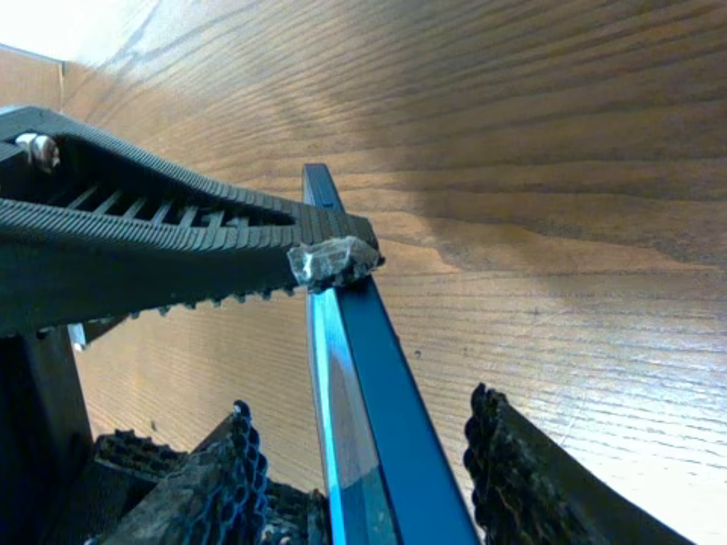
Give the 3D distance separating the surface at (632, 21) and the surface at (112, 382). In cm, please.
58 centimeters
So how far is the surface at (115, 93) from the surface at (226, 64)? In cm, please.
28 centimeters
In three-dimensional space, how far apart are the surface at (205, 376) and the surface at (583, 249)? In cm, please.
31 centimeters
